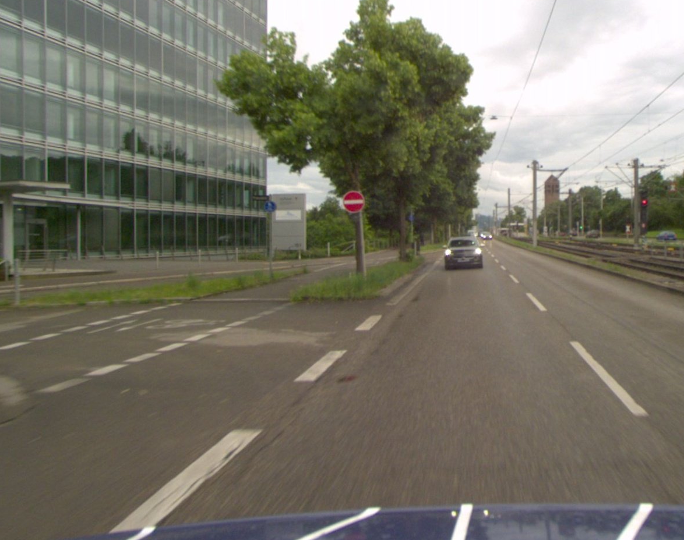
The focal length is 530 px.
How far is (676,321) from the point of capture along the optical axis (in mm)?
7365

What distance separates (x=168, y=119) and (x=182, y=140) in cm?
393

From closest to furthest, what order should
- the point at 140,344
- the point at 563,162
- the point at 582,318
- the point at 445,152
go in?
1. the point at 582,318
2. the point at 140,344
3. the point at 445,152
4. the point at 563,162

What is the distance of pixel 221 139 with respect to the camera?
54.5 meters

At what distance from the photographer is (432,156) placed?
23.7m

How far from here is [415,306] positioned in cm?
1241

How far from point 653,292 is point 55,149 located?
127 ft

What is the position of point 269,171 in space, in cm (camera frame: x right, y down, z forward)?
(-726, -1108, 6223)

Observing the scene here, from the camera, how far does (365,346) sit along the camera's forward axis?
8.38m

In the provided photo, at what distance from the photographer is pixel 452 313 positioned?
10.9 metres

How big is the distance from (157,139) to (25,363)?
41.6 m

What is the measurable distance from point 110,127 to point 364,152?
1304 inches

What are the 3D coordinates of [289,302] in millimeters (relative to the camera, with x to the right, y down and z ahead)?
(-1142, 813, 14488)

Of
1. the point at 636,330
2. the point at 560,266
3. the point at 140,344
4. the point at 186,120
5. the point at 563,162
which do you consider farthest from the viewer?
the point at 186,120

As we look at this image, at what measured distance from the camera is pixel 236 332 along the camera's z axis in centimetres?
1071

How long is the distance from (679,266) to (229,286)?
53.0 ft

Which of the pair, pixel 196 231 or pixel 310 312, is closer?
pixel 310 312

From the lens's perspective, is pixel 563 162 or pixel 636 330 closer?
pixel 636 330

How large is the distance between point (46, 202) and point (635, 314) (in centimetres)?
3839

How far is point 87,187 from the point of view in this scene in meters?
41.7

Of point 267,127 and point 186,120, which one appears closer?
point 267,127

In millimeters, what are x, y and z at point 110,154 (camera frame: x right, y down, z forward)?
(-15967, -8570, 43430)

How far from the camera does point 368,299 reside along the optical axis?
43.6 ft
